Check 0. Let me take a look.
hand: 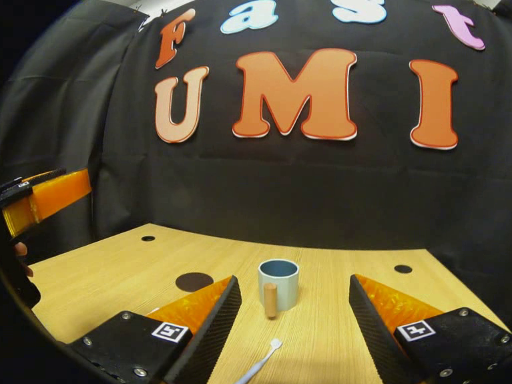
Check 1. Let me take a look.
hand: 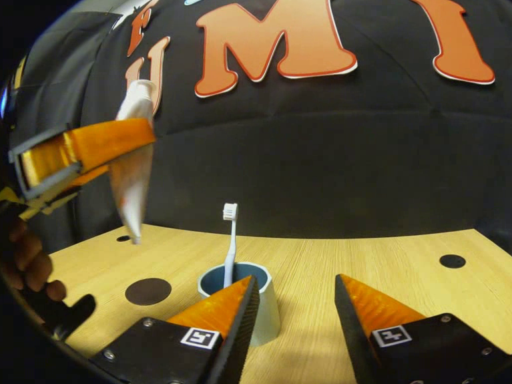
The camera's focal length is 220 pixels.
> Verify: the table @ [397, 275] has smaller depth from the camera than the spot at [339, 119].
yes
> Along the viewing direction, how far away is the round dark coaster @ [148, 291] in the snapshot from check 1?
Roughly 31.9 centimeters.
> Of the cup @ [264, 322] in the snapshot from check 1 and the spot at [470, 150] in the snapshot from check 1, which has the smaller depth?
the cup @ [264, 322] in the snapshot from check 1
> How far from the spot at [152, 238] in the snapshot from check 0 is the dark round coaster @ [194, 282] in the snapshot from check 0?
Estimated: 37.1 centimeters.
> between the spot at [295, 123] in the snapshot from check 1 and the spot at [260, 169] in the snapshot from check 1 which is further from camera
I think the spot at [260, 169] in the snapshot from check 1.
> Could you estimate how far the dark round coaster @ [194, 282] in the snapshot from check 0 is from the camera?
Roughly 45.1 centimeters from the viewpoint.
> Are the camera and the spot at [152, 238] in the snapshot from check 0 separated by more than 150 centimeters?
no
